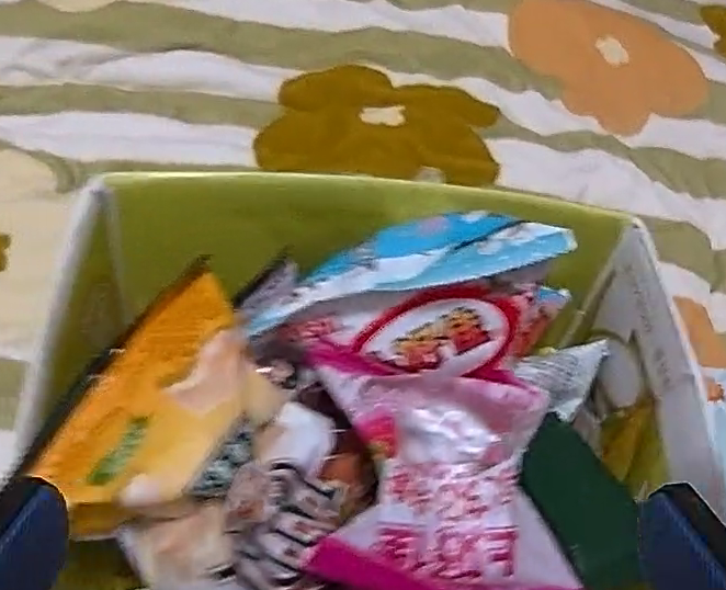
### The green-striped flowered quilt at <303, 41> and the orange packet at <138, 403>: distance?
~70.0 centimeters

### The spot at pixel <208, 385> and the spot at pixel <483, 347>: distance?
~9.9 centimeters

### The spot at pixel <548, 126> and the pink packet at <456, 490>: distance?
~65.2 centimeters

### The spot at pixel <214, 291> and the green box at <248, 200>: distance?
~6.8 centimeters

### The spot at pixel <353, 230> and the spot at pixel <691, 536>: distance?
~22.8 centimeters

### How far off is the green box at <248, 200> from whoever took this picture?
I'd estimate 28.5 centimeters.

